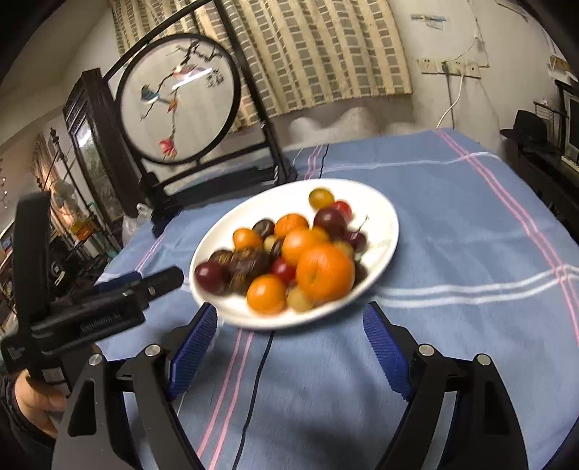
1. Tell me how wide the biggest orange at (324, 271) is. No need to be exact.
0.05 metres
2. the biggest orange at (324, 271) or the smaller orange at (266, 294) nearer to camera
The biggest orange
